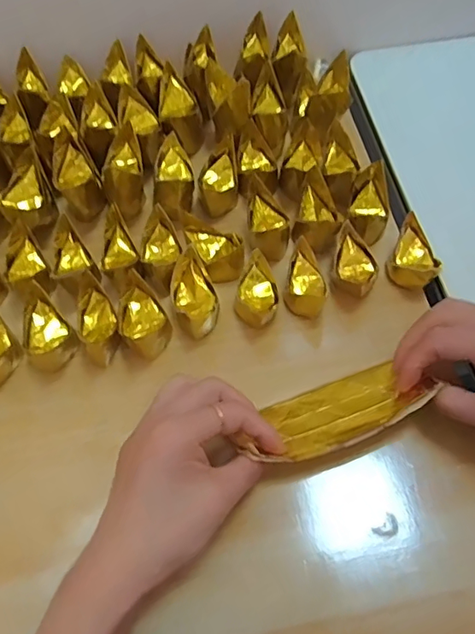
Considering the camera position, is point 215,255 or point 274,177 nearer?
point 215,255

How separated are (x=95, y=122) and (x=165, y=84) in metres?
0.069

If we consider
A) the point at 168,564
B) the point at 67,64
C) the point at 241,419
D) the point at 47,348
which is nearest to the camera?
the point at 168,564

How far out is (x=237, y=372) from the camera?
14.81 inches

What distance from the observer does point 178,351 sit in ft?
1.216

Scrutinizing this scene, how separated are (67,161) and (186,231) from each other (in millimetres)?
111

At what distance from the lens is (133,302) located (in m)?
0.362

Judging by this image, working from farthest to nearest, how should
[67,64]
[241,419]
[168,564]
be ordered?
[67,64] > [241,419] > [168,564]

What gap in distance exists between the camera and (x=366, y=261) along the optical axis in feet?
1.227

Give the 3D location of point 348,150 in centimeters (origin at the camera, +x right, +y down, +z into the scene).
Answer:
(9.3, -14.0, 42.3)

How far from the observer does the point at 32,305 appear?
35.8cm

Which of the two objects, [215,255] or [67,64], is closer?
[215,255]

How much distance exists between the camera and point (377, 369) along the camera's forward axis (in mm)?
338

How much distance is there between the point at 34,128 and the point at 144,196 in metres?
0.108

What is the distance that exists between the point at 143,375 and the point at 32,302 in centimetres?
9.4

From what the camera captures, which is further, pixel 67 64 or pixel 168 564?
pixel 67 64

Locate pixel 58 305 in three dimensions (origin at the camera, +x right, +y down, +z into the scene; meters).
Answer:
(-0.137, -0.009, 0.386)

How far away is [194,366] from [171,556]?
0.150m

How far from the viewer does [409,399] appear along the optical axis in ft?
1.010

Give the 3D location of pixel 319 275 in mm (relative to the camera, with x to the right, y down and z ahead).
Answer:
(61, -30, 370)

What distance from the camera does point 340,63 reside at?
42.9cm

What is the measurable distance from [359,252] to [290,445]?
157mm

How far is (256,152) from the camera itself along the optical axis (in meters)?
0.429
